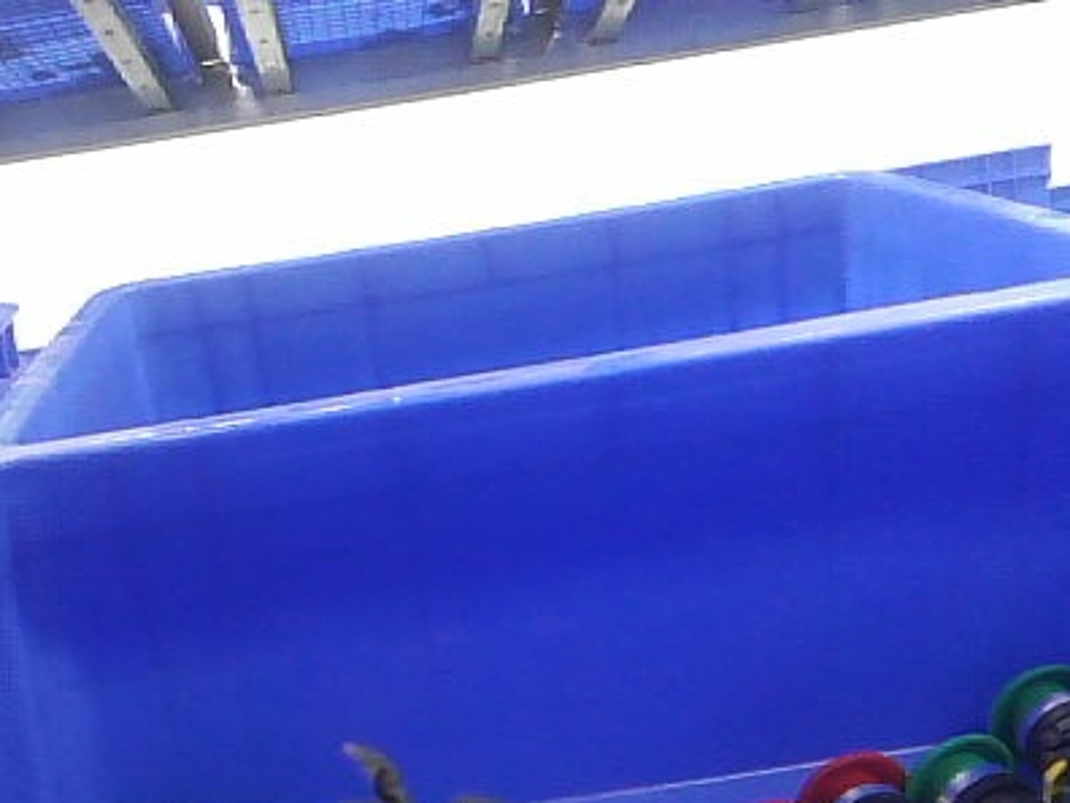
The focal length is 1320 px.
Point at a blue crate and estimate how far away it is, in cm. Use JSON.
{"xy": [776, 255], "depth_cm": 73.5}
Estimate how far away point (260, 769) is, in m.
0.464
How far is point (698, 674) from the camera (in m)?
0.462
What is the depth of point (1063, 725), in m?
0.432
